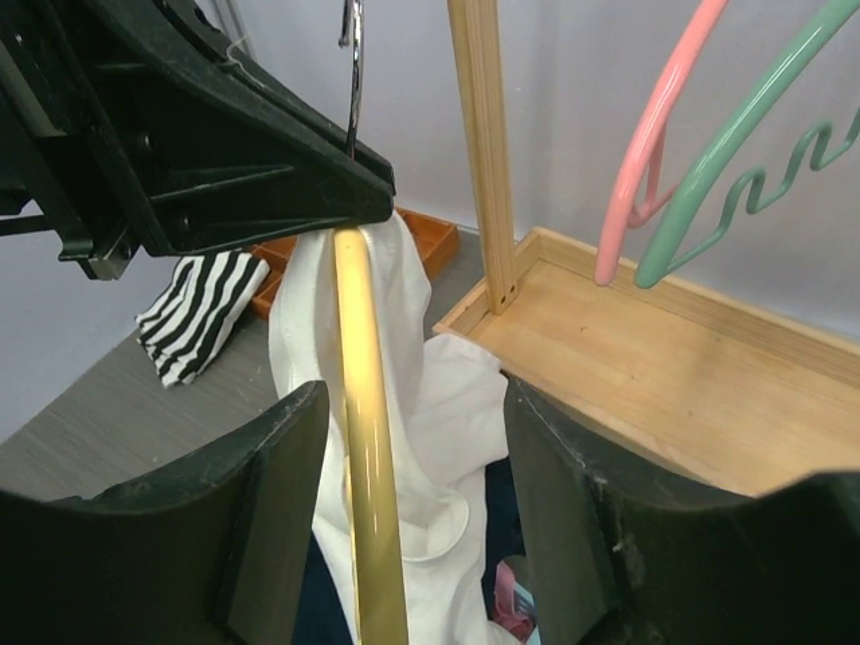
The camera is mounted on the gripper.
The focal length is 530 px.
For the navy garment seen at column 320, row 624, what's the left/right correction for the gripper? 65 mm to the left
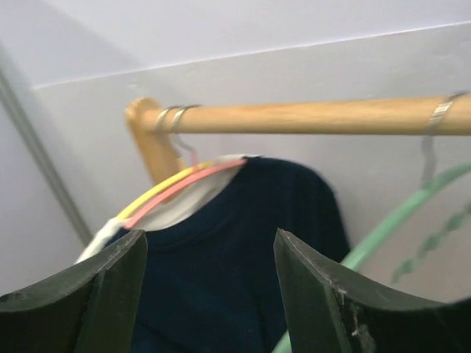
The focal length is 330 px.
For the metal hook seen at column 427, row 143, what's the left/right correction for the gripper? 303 mm to the right
